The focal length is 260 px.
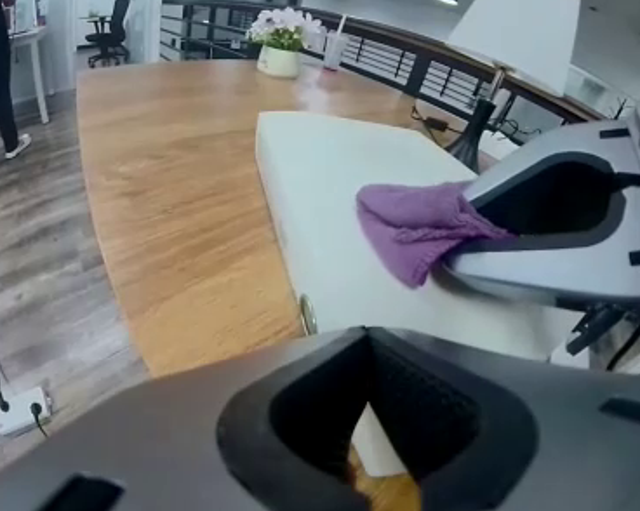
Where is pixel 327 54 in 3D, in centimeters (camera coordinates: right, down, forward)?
(0.8, -73.9, 79.1)

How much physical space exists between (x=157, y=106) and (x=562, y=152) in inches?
20.27

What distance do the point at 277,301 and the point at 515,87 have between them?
98.8 cm

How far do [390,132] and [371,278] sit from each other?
23.2 cm

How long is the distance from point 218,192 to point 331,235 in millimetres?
148

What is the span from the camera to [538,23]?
185 mm

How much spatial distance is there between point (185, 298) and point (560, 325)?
0.255 meters

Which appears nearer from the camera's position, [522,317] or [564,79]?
[522,317]

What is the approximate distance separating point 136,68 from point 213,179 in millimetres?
573

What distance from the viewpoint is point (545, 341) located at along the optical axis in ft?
0.450

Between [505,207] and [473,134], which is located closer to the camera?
[505,207]

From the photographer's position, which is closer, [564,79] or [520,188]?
[520,188]

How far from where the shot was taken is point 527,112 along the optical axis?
2956 millimetres

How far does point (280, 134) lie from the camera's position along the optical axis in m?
0.234

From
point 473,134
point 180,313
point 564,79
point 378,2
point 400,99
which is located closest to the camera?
point 180,313

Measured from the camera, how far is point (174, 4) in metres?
1.856

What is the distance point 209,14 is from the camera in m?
3.165

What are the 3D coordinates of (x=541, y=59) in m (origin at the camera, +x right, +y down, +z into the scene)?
(0.293, -0.249, 0.208)

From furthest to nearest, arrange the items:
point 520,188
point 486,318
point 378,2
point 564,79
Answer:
point 378,2, point 564,79, point 486,318, point 520,188

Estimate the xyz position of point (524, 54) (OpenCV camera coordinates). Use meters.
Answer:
(0.268, -0.257, 0.214)

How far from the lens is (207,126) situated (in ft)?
1.121

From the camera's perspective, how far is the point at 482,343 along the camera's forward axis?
0.439 ft

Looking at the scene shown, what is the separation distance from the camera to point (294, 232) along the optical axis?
16.4cm
